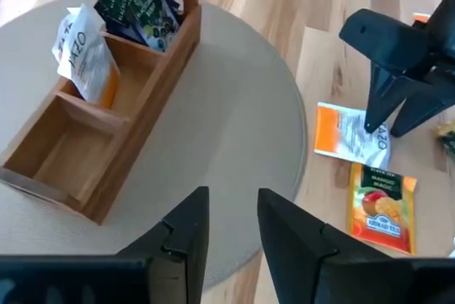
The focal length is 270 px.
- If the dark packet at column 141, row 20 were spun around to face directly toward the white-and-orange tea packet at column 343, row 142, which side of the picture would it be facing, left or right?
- right
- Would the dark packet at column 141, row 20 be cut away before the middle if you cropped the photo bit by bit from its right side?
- no
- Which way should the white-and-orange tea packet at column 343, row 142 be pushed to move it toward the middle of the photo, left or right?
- left
